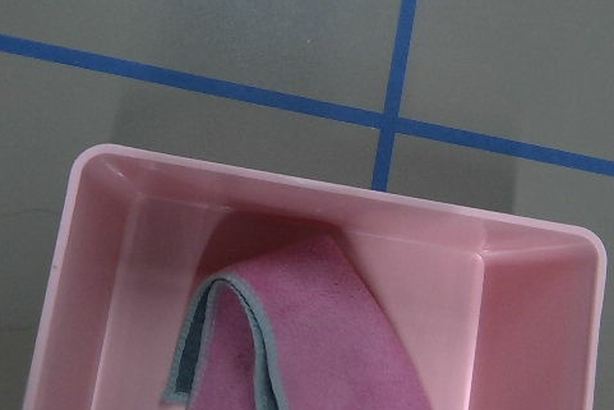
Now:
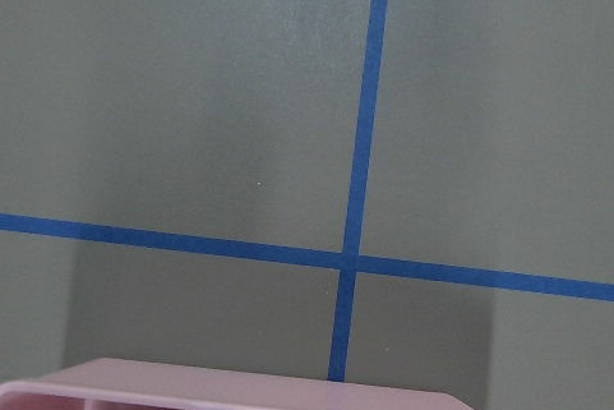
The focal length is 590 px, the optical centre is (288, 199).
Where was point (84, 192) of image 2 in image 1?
[136, 32]
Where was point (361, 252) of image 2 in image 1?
[400, 114]
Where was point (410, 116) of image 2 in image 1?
out of view
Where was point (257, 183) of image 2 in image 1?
[307, 41]
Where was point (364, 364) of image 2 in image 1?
hidden
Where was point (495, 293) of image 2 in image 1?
[518, 162]
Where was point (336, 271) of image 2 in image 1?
[376, 130]
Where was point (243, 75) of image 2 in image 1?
out of view
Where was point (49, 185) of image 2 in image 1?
[99, 22]
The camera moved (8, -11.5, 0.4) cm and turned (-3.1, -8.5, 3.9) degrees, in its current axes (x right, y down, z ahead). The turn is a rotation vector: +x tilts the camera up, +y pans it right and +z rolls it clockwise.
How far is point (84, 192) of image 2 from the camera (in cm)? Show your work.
Match in image 1: (136, 32)
Lens distortion: small
Corrected for the turn = (136, 32) rotated by (3.1, 8.5, -3.9) degrees = (213, 10)
Parallax in y = 10 - 192 = -182 px
Pixels from centre = 10 - 199 = -189 px
Depth = (focal length * move down - pixels from centre * move ahead) / parallax = (590 * (-11.5) - (-189) * 0.4) / (-182) = (-6785 - (-75.6)) / (-182) = -6709.4 / (-182) = 36.9 cm
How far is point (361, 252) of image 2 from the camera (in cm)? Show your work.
Match in image 1: (400, 114)
Lens distortion: small
Corrected for the turn = (400, 114) rotated by (3.1, 8.5, -3.9) degrees = (488, 66)
Parallax in y = 66 - 252 = -186 px
Pixels from centre = 66 - 199 = -133 px
Depth = (focal length * move down - pixels from centre * move ahead) / parallax = (590 * (-11.5) - (-133) * 0.4) / (-186) = (-6785 - (-53.2)) / (-186) = -6731.8 / (-186) = 36.2 cm
